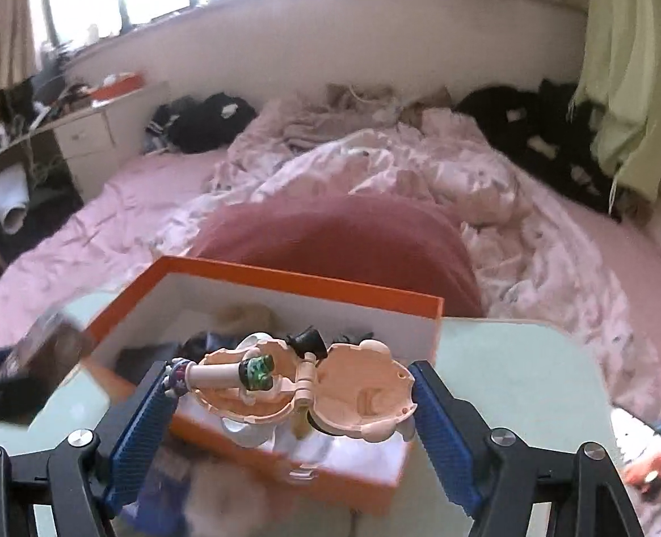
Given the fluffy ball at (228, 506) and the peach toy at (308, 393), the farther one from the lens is the fluffy ball.
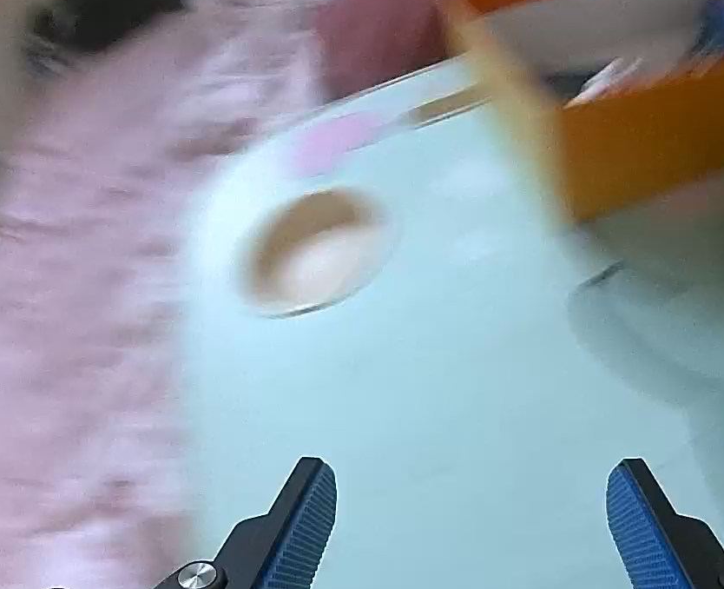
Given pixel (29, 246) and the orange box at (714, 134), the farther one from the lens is pixel (29, 246).
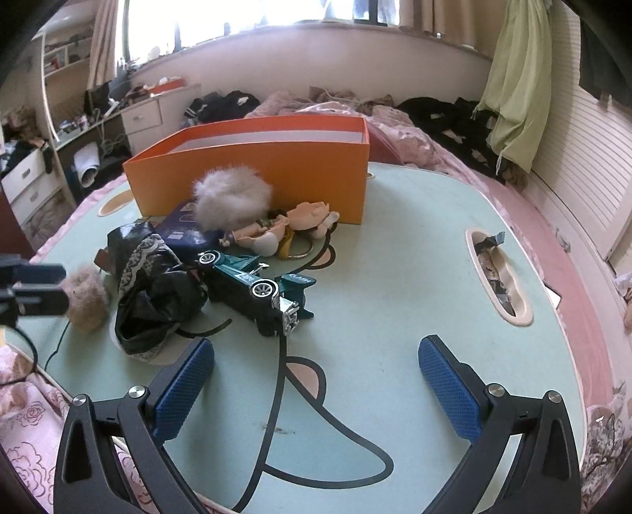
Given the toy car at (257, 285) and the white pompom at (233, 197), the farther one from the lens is the white pompom.
